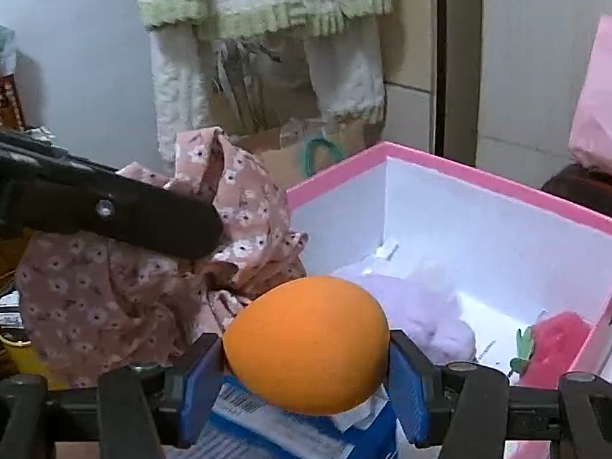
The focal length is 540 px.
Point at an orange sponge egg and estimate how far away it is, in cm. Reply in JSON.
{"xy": [306, 344], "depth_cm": 12.7}
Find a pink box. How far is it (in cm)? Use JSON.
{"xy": [509, 198], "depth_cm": 34.2}
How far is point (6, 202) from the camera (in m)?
0.093
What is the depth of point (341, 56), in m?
1.247
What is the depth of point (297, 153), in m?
1.199
